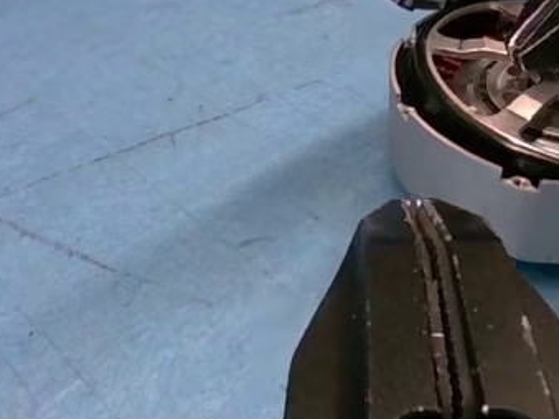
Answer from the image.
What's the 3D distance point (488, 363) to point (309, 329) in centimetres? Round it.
2 cm
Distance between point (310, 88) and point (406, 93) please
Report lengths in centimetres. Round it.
6 cm
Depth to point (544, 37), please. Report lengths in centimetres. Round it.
14 cm
